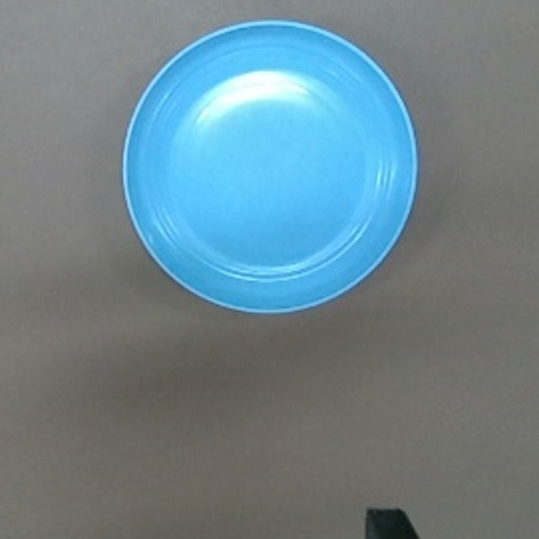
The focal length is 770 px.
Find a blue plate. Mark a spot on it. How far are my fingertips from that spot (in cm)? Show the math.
Where the fingertips would meet: pixel (140, 526), depth ≈ 16.4 cm
Blue plate: pixel (269, 142), depth ≈ 53.4 cm
Forward = object depth − fingertip depth = 53.4 − 16.4 = 37.0 cm
Right of the fingertips ≈ 6.6 cm
Down from the fingertips ≈ -12.7 cm
Straight-line distance = √(forward² + right² + down²) = √(37.0² + 6.6² + (-12.7)²) = 39.7 cm
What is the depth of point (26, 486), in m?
0.59
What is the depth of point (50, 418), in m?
0.58
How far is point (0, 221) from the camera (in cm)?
55.5
